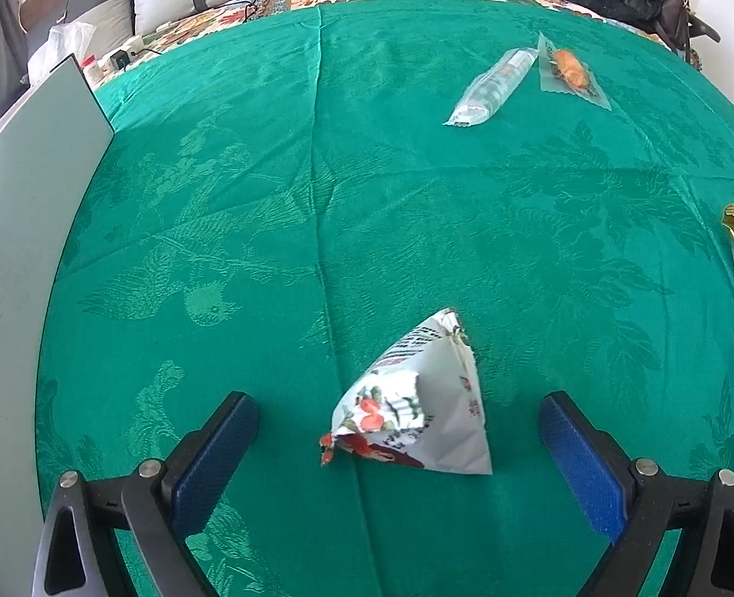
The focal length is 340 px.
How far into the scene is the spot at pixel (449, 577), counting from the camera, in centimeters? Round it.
8 cm.
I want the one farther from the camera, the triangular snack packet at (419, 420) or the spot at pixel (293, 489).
The spot at pixel (293, 489).
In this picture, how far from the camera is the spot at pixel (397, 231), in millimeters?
142 mm.
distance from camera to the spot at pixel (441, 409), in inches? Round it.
3 in.
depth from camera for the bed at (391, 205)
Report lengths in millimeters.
149 mm.
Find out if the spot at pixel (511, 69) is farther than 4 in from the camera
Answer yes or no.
Yes.
